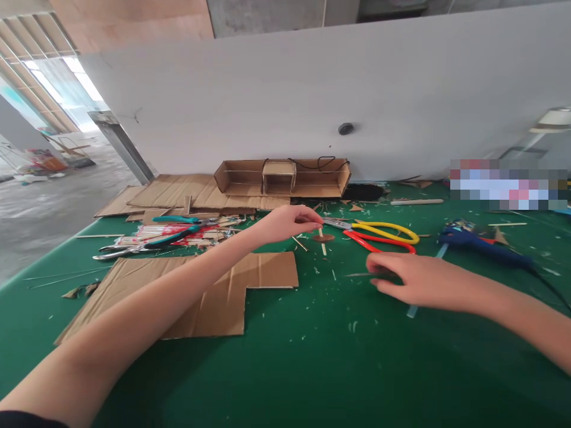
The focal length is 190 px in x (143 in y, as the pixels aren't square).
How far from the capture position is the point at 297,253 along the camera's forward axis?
35.3cm

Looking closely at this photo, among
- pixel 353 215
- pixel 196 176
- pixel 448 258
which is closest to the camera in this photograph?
pixel 448 258

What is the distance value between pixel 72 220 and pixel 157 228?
2.266m

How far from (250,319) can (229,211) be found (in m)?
0.303

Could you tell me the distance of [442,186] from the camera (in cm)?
57.3

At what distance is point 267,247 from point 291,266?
77 millimetres

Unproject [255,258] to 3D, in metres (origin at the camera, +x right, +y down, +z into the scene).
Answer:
(-0.055, 0.106, 0.330)

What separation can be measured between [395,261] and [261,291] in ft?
0.648

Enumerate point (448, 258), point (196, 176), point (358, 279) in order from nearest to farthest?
point (358, 279), point (448, 258), point (196, 176)

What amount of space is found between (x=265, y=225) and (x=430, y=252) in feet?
0.989

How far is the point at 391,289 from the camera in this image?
248mm

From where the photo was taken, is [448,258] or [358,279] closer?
[358,279]

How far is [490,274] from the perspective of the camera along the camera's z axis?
0.329m

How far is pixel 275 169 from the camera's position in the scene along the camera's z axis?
0.430 meters

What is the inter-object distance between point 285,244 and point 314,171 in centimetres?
24.8

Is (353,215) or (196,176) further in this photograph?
(196,176)

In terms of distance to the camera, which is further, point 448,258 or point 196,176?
point 196,176

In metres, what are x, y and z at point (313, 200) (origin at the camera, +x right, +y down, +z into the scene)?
(0.072, -0.047, 0.509)

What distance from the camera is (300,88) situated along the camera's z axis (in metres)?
0.562

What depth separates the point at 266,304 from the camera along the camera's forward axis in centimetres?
26.6

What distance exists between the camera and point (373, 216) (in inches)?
17.87

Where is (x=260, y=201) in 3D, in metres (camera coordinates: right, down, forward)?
(-0.063, -0.042, 0.454)

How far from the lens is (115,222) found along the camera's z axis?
43.6 cm
